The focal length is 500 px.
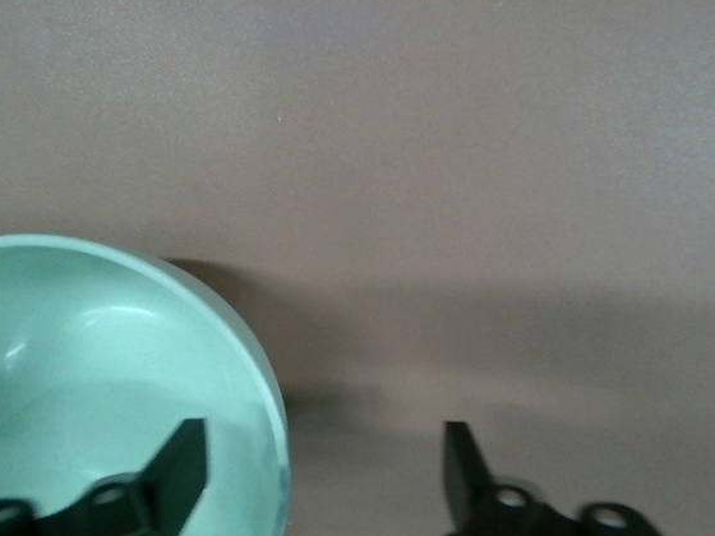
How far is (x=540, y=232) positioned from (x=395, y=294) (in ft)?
0.186

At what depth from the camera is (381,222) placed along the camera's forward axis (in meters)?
0.177

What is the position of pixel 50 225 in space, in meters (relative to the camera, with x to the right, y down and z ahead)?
(-0.113, -0.016, 0.182)

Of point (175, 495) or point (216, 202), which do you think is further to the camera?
point (216, 202)

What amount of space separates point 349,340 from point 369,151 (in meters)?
0.069

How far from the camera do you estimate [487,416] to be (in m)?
0.189

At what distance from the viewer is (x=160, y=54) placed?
170 millimetres

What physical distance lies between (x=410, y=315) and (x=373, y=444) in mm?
54

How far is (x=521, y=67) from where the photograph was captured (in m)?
0.166

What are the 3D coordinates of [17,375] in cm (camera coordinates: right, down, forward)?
(-12.0, 3.8, 17.4)

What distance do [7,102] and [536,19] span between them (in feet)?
0.614

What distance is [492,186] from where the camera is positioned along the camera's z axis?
0.174 meters

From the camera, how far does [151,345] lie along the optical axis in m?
0.179

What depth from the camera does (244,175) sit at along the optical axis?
0.176 meters

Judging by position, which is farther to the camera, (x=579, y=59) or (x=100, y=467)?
(x=100, y=467)

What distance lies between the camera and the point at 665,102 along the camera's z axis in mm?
167

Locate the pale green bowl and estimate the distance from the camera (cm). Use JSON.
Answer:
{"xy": [92, 374], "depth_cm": 18.1}

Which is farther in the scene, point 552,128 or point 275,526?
point 552,128
